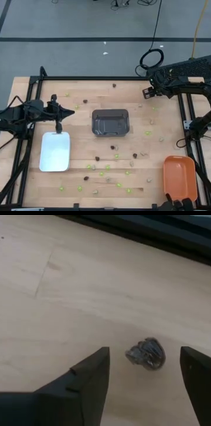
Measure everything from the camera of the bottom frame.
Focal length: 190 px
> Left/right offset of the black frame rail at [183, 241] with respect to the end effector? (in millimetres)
32 millimetres right
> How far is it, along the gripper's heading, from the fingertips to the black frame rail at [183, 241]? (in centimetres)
5.4 centimetres
